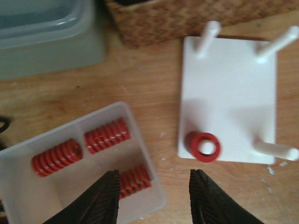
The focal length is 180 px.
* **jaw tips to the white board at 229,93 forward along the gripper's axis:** 152 mm
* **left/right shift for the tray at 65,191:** left by 118 mm
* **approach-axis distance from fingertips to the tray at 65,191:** 99 mm
